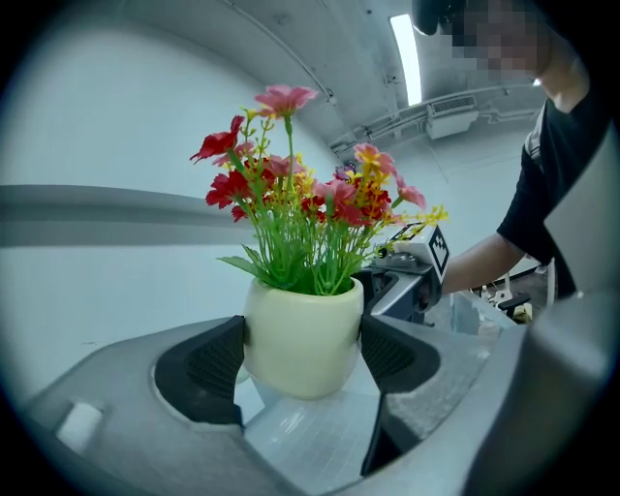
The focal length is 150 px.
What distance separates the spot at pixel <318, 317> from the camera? 69 millimetres, roughly.
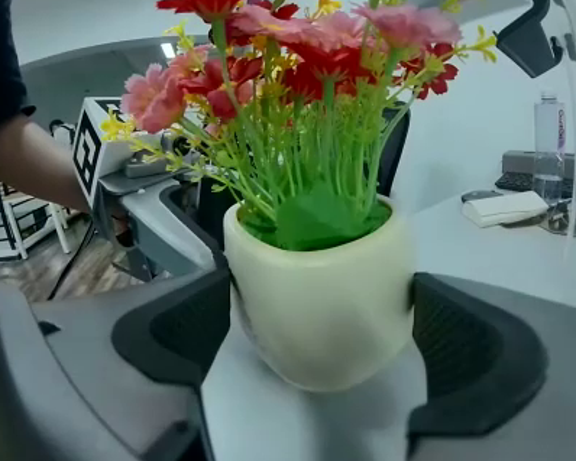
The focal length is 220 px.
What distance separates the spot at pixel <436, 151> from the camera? 801 millimetres, roughly.
